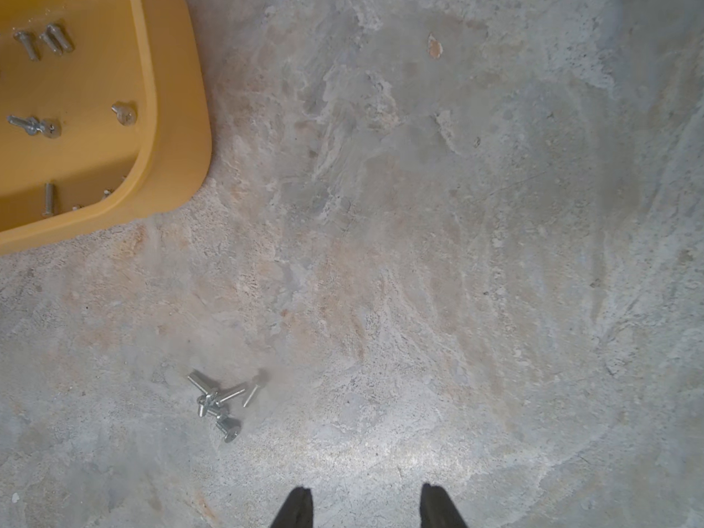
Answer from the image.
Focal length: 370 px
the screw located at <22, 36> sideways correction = Left: 24.2 cm.
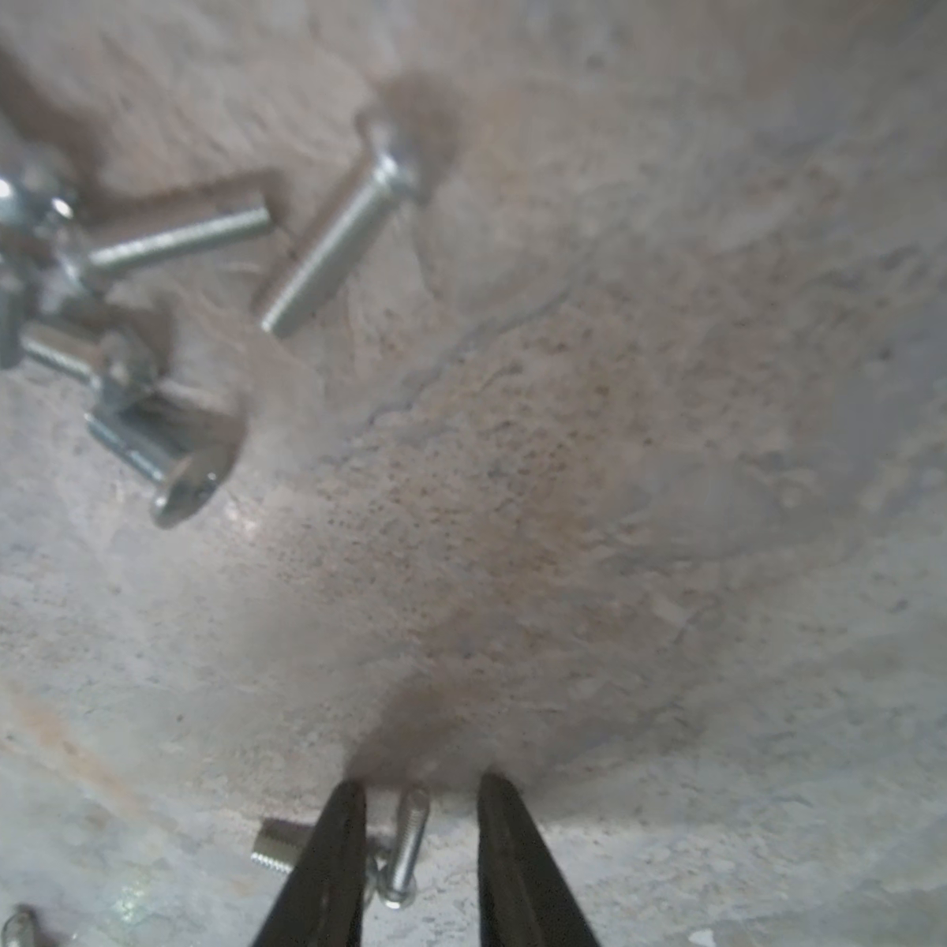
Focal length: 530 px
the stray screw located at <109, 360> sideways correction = Left: 3.6 cm.
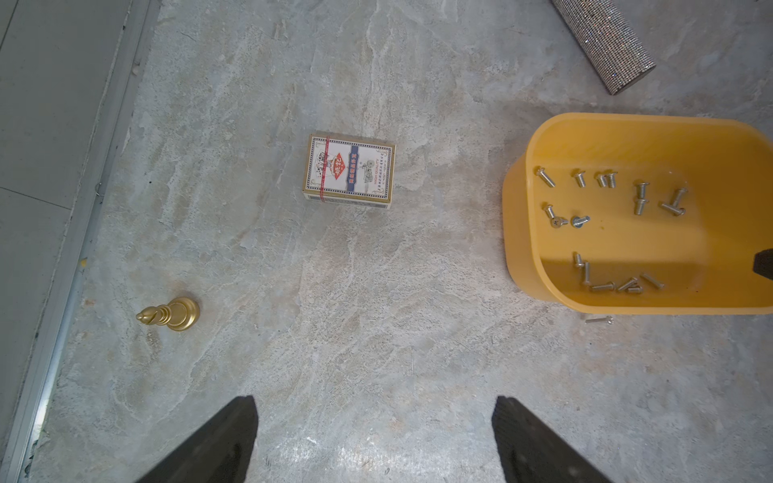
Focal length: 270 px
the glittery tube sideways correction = Right: 25.5 cm.
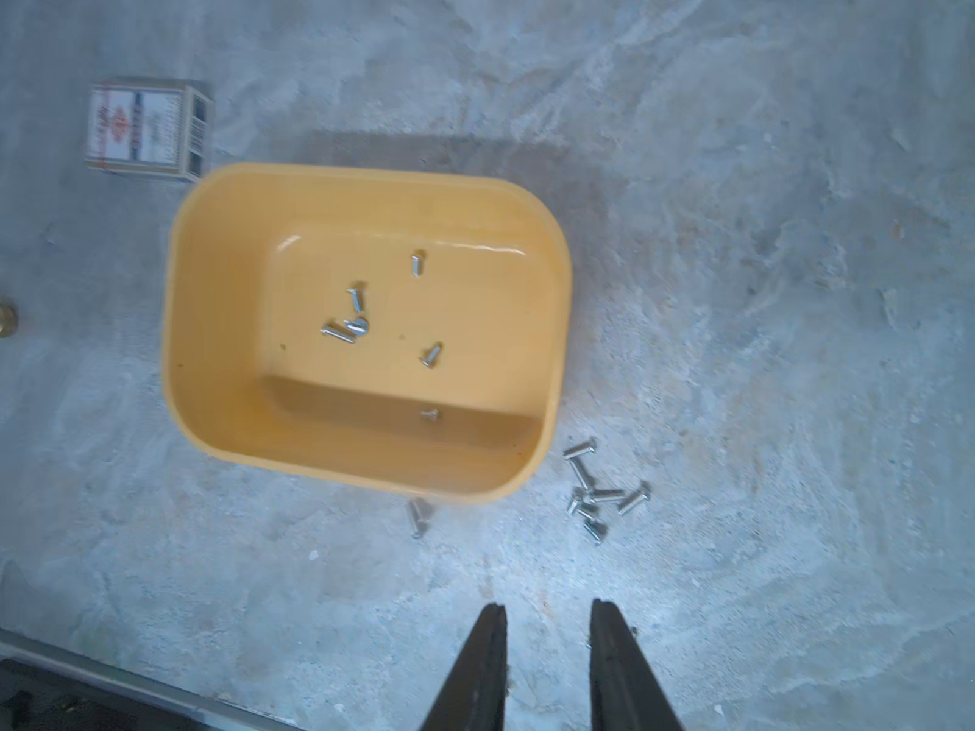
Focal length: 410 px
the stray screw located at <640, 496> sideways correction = Right: 5.9 cm.
